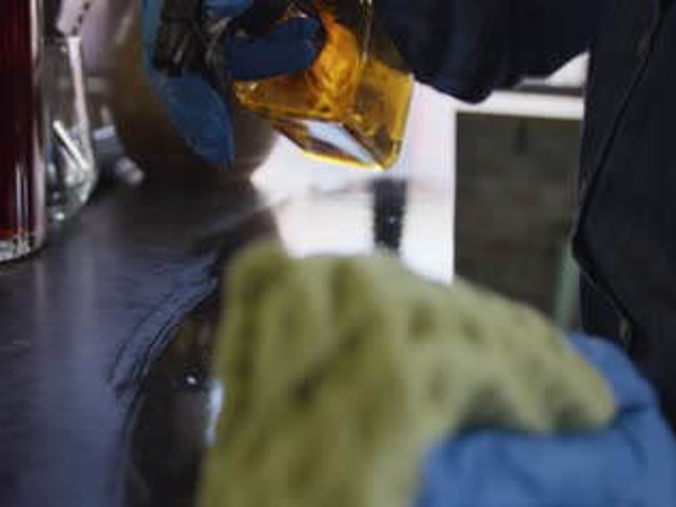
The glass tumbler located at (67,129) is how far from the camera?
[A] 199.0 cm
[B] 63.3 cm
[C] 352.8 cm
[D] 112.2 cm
D
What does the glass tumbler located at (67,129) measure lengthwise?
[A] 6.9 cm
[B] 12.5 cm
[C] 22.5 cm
B
